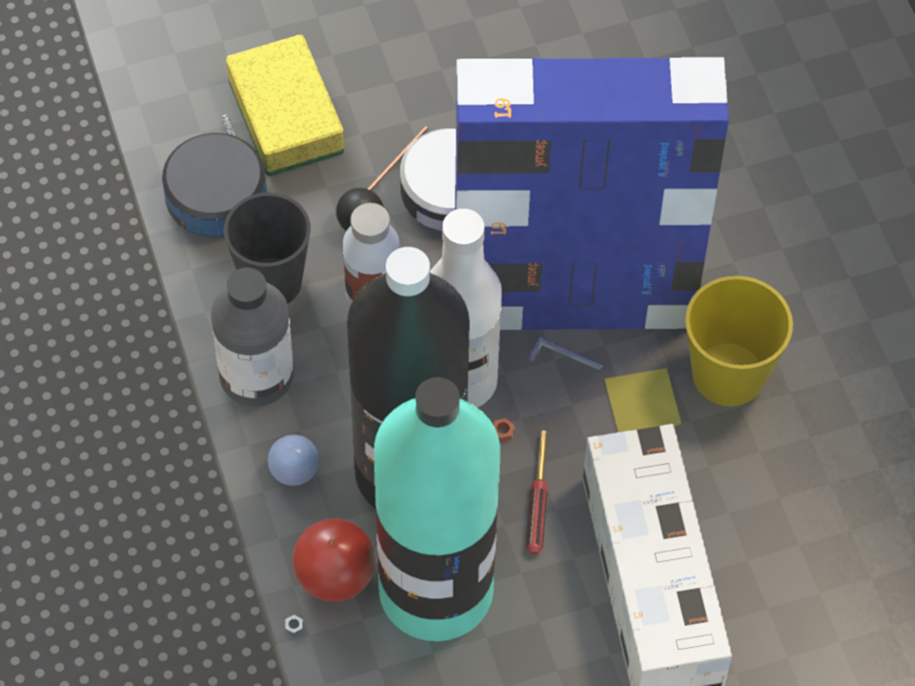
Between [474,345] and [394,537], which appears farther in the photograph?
[474,345]

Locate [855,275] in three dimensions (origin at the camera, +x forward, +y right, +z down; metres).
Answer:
(2.251, 0.327, -0.055)

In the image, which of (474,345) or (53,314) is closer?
(474,345)

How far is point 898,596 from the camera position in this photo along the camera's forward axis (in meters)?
2.109

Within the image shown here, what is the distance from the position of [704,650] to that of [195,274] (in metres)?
0.541

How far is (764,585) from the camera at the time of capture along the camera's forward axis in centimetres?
211.3

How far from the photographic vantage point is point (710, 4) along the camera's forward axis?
2.386 m

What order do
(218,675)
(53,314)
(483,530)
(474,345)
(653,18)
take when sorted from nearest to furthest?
(483,530) → (474,345) → (653,18) → (218,675) → (53,314)

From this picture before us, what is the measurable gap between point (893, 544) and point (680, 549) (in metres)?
0.193

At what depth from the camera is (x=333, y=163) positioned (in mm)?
2300

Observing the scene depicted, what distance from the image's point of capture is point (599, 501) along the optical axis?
2.084 metres

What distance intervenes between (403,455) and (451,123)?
0.521 metres

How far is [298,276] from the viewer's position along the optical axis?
7.226 ft

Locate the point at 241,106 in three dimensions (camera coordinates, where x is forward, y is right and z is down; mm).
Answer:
(2308, -182, -200)

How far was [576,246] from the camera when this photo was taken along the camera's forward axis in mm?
2110

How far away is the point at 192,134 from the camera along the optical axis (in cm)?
231.3

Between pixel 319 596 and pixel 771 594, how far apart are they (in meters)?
0.348

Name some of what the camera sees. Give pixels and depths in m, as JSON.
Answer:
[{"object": "cup", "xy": [270, 239], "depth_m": 2.230}, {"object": "bottle", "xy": [437, 513], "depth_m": 1.893}]
